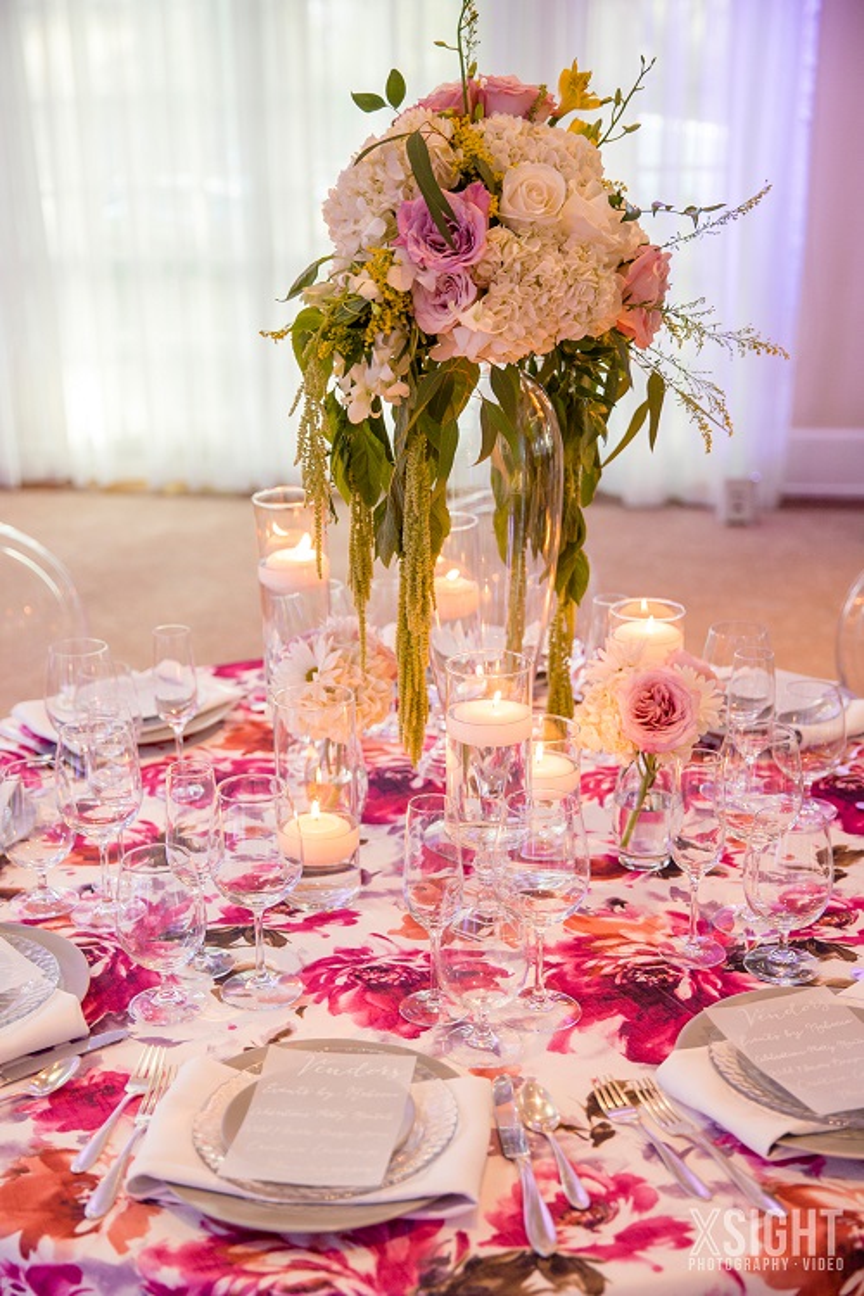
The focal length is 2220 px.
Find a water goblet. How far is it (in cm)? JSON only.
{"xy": [545, 892], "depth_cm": 202.6}
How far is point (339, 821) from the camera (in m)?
2.280
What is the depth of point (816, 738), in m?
2.469
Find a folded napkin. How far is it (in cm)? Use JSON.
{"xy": [192, 1172], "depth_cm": 176.6}
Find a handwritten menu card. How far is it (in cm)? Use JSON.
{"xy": [322, 1118], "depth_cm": 182.3}
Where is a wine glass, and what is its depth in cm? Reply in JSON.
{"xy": [258, 876], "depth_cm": 209.4}
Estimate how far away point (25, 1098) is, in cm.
191.2
